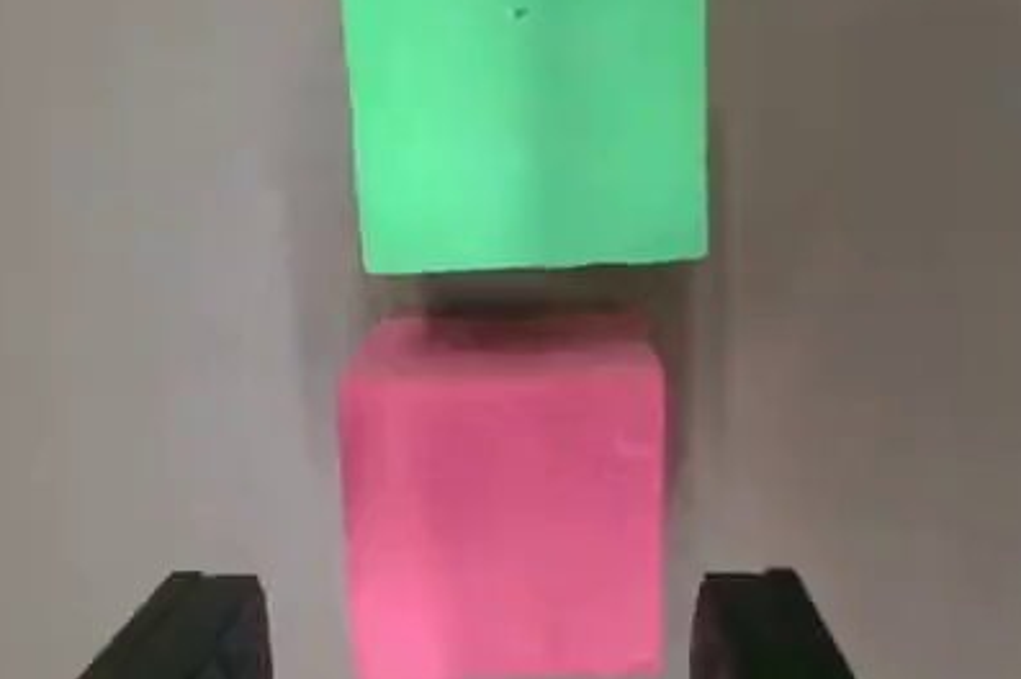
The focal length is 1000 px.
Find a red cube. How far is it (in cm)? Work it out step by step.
Position in the image: (502, 492)
Edges: (344, 500), (665, 495)
Apparent size = sqrt((665 - 344)^2 + (500 - 495)^2) = 321 px
True size ≈ 5.9 cm
Depth = focal length * true size / apparent size = 1000 * 5.9 / 321 = 18.4 cm
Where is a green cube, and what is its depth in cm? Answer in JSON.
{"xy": [523, 88], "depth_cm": 16.7}
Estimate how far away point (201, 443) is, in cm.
23.4
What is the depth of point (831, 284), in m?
0.231
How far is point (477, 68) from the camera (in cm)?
16.7
